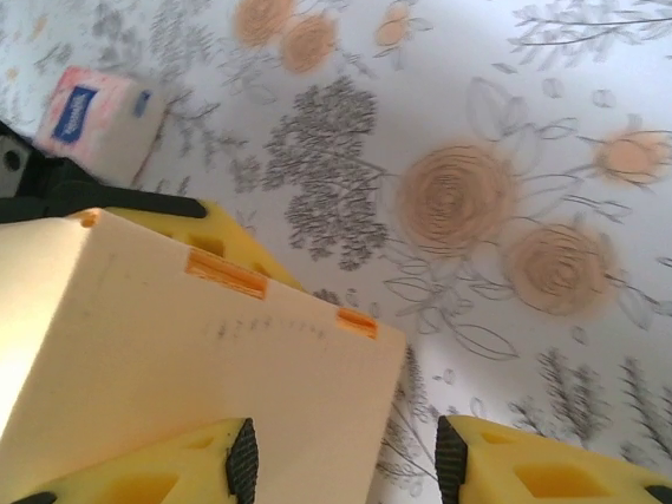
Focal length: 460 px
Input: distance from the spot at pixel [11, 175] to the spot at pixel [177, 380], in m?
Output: 0.10
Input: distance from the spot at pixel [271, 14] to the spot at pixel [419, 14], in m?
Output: 0.08
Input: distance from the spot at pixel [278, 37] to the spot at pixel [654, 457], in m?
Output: 0.22
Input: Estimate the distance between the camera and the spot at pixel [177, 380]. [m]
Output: 0.08
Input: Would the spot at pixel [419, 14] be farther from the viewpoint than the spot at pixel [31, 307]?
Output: Yep
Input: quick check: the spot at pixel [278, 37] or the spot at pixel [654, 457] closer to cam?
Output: spot at pixel [654, 457]
